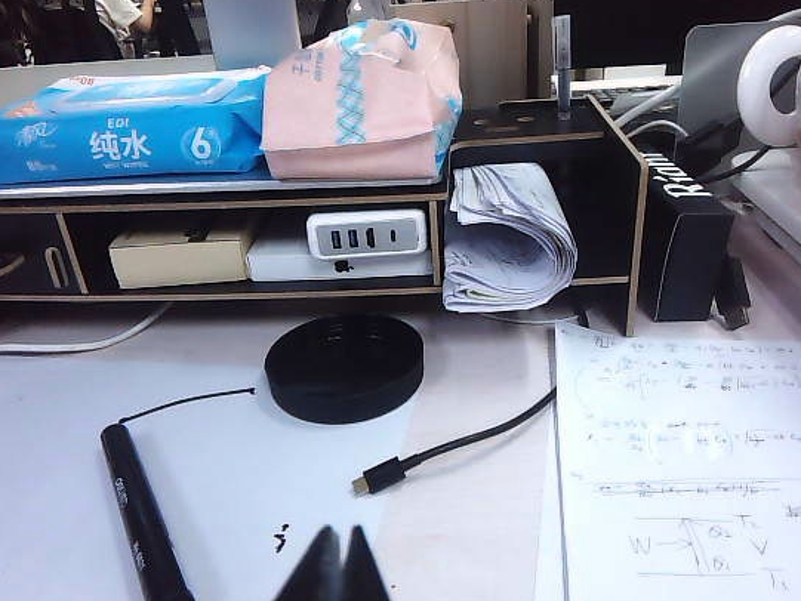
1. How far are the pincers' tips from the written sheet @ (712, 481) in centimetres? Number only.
28.6
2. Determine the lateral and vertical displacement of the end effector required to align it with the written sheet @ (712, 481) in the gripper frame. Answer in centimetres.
15.2 to the right, then 17.5 down
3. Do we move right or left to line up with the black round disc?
left
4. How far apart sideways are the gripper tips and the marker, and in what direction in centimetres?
11.6 to the left
